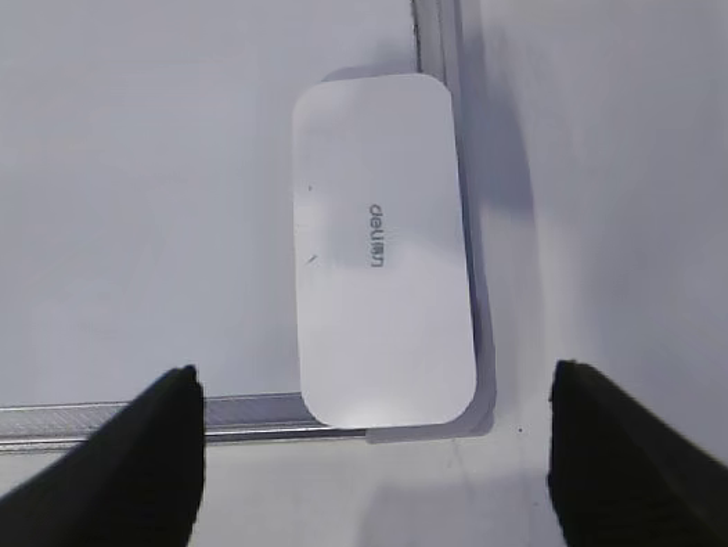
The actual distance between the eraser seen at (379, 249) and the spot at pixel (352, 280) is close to 0.6 in.
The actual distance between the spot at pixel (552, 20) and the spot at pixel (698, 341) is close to 5.7 in.
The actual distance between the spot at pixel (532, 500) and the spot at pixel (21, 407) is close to 7.9 in.
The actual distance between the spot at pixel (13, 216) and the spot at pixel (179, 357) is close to 3.7 in.
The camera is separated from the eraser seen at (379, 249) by 9.4 in.
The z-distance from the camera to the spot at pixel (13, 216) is 11.3 in.
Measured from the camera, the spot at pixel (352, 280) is 9.4 in away.
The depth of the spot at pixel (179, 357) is 10.7 in.
